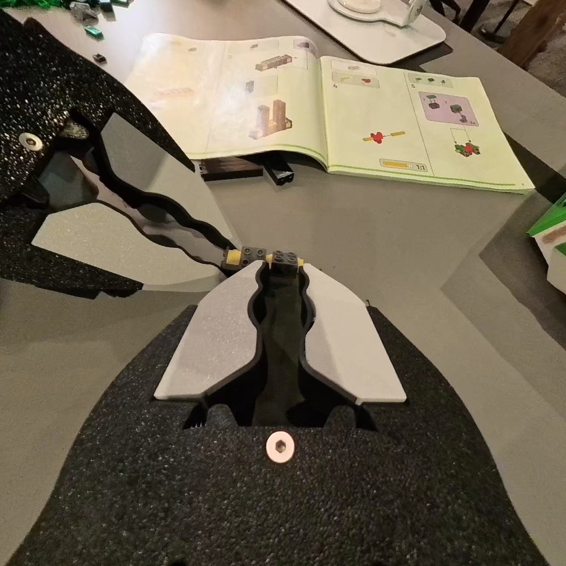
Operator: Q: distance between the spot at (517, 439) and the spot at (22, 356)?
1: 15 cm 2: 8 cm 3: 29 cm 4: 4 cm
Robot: 3
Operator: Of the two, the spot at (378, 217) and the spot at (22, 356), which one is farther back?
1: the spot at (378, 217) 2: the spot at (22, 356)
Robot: 1
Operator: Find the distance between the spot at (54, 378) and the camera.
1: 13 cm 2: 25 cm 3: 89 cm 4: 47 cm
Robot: 1
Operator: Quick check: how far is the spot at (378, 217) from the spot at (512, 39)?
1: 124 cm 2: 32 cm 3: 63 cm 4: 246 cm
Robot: 4
